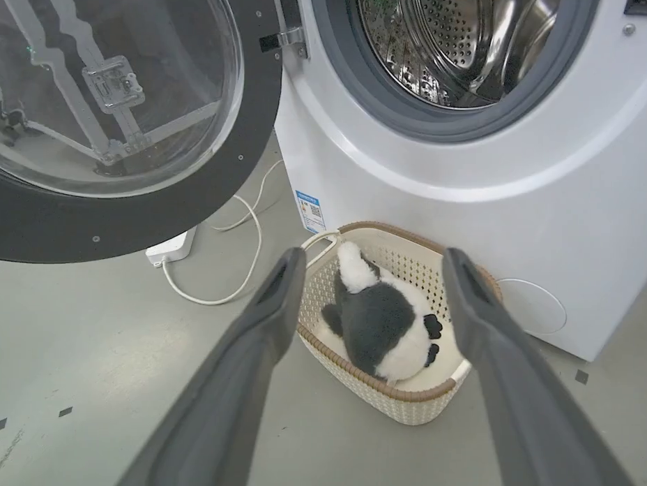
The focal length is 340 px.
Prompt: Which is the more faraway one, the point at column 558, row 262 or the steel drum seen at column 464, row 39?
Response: The steel drum seen at column 464, row 39 is further.

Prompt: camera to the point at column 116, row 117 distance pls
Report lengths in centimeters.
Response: Approximately 41 cm.

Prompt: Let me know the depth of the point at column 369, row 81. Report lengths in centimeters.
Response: Depth: 49 cm.

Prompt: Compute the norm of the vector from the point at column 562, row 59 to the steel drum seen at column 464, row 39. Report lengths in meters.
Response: They're about 0.46 m apart.

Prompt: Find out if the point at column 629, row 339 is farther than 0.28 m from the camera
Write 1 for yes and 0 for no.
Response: 1

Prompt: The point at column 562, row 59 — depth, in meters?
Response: Roughly 0.29 m from the viewpoint.

